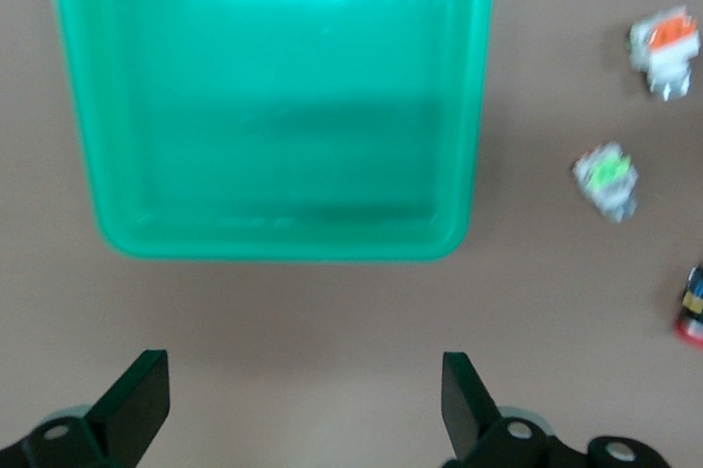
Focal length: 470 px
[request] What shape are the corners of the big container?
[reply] They are rounded.
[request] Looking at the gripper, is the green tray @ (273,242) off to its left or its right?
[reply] left
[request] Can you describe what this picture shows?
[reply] A green plastic tray sits on a plain greyish-brown surface with a few small colourful objects to its right, and two black gripper fingers reach in from the bottom.
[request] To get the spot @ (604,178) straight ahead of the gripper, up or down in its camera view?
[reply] up
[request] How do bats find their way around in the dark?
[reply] Many bats make high-pitched sounds and listen for the echoes.
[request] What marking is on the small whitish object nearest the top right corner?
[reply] An orange patch
